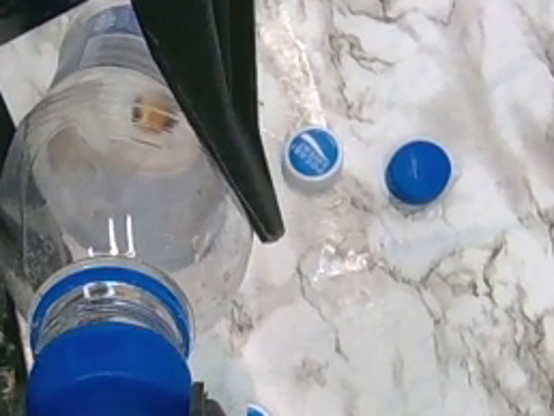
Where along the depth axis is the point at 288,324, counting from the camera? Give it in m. About 0.424 metres from the camera.
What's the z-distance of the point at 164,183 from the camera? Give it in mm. About 186 millimetres.
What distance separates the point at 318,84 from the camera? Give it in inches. Estimated at 17.9 inches.
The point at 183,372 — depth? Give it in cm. Roughly 14.3 centimetres.
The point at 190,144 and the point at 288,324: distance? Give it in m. About 0.241 metres apart.
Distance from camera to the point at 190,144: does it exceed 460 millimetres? No.
